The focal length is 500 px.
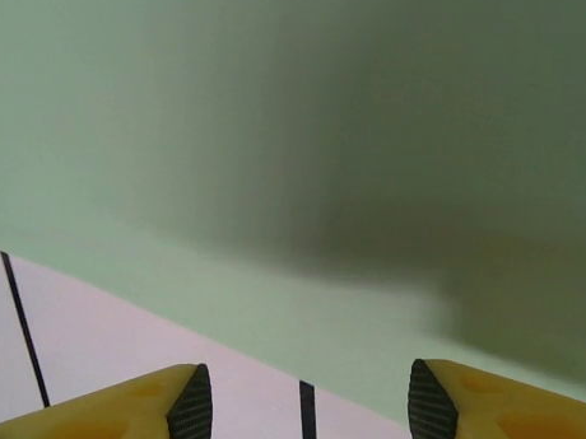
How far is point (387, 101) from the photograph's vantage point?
0.090 meters

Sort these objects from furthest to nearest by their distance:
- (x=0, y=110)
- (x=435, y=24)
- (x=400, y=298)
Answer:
(x=0, y=110) → (x=400, y=298) → (x=435, y=24)

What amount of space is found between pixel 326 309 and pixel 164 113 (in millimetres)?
57

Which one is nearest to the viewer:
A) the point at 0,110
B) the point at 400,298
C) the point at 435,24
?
the point at 435,24

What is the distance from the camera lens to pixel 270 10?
0.093m

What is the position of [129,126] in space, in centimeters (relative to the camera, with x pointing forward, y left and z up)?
(11.7, 3.8, 2.2)

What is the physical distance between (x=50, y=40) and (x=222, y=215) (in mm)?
58

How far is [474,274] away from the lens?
0.316 feet

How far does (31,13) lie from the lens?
116 mm

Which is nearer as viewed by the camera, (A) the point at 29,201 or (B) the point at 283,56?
(B) the point at 283,56

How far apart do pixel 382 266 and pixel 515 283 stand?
0.025 meters

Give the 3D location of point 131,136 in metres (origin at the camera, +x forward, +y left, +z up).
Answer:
(0.117, 0.038, 0.019)

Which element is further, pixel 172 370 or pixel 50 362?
pixel 50 362

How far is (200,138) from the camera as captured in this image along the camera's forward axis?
4.32 inches

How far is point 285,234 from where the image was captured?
0.110m

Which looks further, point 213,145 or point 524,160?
point 213,145

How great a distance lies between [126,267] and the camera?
13.6cm

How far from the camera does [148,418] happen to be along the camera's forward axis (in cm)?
7.0

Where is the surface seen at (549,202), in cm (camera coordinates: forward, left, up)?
(8.6, -4.4, 0.3)

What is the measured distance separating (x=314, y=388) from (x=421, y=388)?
1.60 inches

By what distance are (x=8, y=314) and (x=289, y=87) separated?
13.1 centimetres

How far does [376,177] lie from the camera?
0.097 m

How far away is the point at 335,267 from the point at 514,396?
4.4 cm
